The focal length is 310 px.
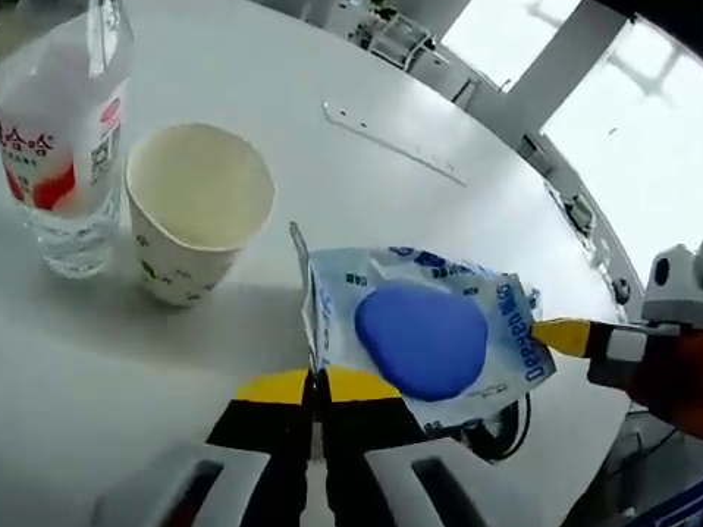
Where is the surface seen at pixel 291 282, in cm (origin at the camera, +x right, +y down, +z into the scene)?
(-4.0, 1.3, 20.6)

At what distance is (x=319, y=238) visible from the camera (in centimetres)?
24.3

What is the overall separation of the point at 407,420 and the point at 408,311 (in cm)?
10.6

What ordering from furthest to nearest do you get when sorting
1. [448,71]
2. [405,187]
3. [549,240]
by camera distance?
[448,71] → [549,240] → [405,187]

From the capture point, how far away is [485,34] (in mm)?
2732

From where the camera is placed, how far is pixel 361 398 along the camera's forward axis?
9.1 centimetres

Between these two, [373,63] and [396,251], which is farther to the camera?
[373,63]

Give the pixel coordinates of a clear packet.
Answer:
(419, 335)

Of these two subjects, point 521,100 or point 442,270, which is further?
point 521,100

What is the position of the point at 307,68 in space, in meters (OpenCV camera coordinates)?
(-0.069, -0.333, 0.451)

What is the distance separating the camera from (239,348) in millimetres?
162

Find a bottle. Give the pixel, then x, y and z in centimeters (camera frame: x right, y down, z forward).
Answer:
[66,132], at (-8.8, -3.9, 5.9)

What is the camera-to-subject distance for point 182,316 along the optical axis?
0.152 metres

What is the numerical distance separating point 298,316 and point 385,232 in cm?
13.7

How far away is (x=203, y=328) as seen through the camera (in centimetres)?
15.6

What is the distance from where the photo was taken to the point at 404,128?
1.654ft

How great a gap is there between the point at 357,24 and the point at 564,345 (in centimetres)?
329.5

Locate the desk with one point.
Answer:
(15,367)

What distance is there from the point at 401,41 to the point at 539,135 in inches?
64.58

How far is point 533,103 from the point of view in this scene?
226.7 centimetres
